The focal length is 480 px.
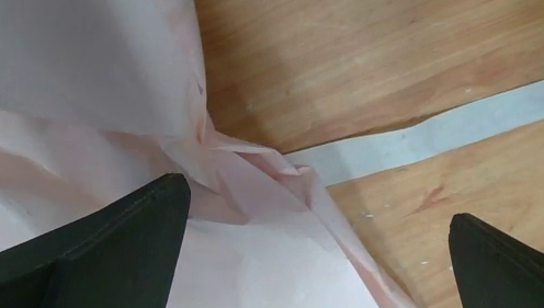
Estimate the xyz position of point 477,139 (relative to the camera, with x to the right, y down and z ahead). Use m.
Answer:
(0.110, -0.008, 0.245)

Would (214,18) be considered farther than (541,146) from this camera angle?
No

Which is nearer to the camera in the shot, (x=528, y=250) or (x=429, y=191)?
(x=528, y=250)

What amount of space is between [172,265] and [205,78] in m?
0.074

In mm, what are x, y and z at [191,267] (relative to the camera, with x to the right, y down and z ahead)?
(-31, 44, 187)

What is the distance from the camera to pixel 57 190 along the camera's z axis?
0.608 feet

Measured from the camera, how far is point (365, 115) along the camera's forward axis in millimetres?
225

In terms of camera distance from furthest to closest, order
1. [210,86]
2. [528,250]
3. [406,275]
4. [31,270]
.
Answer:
1. [406,275]
2. [210,86]
3. [528,250]
4. [31,270]

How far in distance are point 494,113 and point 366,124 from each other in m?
0.072

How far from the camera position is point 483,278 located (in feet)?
0.372

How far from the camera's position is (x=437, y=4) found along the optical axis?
208 millimetres

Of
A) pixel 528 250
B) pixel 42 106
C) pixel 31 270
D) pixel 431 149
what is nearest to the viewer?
pixel 31 270

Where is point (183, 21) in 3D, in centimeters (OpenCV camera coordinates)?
(-3.1, -4.7, 17.0)

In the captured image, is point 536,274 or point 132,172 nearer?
point 536,274

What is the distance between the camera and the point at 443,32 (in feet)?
0.704

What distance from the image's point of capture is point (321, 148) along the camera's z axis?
0.228m

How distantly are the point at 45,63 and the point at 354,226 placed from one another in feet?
0.536

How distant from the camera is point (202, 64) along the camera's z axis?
183 millimetres

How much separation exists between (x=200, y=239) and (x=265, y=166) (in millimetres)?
45

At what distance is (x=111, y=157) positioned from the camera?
186 millimetres

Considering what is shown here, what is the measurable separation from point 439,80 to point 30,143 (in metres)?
0.179

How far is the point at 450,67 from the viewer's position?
223mm

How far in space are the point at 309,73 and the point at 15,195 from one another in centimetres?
12.6
